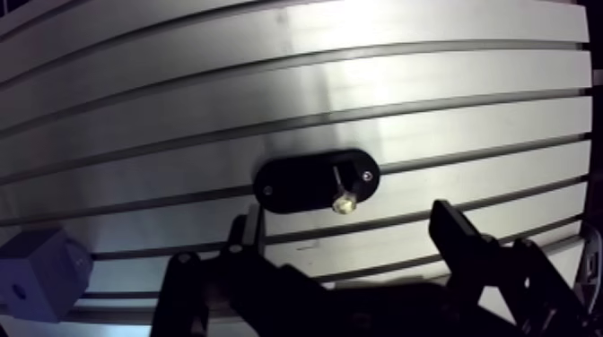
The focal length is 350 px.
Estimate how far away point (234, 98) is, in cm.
26.9
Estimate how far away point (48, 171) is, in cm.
29.2
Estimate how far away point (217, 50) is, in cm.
25.8
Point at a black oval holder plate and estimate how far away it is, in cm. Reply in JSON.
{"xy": [296, 187], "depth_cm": 27.8}
